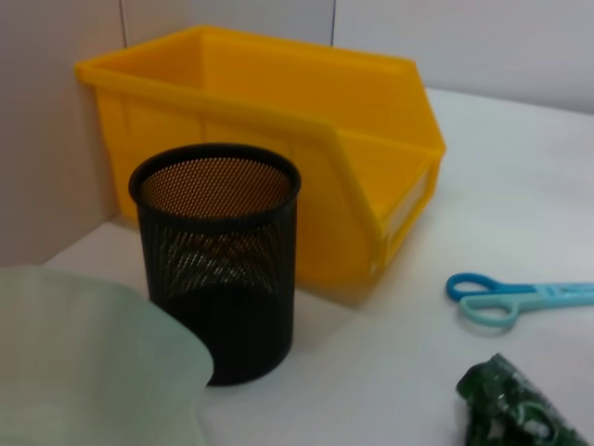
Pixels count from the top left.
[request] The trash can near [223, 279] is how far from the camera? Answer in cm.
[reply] 26.7 cm
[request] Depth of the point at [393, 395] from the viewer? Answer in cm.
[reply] 29.5 cm
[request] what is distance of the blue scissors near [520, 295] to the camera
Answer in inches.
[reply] 14.0 in
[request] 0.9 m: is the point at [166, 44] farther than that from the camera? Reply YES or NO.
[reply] NO
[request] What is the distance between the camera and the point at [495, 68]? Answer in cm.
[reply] 70.2 cm
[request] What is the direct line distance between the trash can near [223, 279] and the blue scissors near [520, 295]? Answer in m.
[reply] 0.197 m
